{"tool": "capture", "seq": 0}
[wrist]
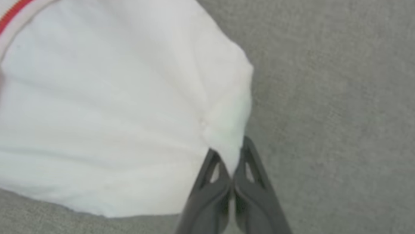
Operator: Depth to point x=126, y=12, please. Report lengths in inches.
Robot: ~6.0 in
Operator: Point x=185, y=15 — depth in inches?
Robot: ~5.9 in
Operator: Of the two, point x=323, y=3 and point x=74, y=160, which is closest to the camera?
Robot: Point x=74, y=160
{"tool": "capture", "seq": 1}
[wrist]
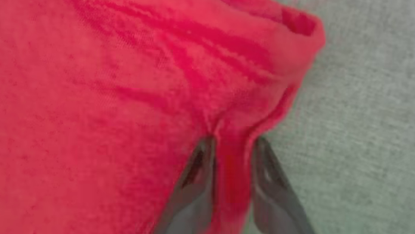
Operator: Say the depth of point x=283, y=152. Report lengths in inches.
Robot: ~3.4 in
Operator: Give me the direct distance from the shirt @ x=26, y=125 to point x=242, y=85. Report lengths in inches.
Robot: ~2.6 in
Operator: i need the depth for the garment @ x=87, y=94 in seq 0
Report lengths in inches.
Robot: ~5.3 in
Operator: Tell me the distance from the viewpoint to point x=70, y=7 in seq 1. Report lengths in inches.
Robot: ~3.6 in
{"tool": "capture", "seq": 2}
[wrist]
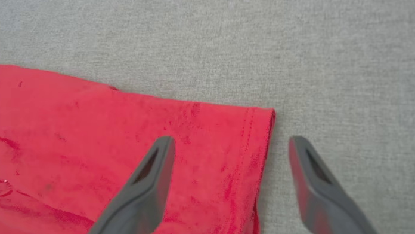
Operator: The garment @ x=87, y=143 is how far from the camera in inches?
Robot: ~8.9 in
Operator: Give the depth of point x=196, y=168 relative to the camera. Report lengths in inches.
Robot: ~7.5 in
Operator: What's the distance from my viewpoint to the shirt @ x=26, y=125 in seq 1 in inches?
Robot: ~3.6 in
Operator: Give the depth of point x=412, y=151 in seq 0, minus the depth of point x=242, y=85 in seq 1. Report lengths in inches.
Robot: 2.8 in
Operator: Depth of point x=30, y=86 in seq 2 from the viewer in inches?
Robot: ~10.6 in
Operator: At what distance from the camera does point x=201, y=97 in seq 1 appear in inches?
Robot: ~3.5 in
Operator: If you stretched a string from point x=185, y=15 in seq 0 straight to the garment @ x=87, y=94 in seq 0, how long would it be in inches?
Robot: ~2.4 in
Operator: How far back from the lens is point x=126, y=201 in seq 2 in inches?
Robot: ~3.1 in
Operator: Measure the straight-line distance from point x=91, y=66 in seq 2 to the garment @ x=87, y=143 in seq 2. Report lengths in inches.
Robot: ~2.8 in
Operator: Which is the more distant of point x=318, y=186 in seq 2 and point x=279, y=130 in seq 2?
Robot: Point x=279, y=130 in seq 2
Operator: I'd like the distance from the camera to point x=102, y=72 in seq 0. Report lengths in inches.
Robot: ~5.4 in
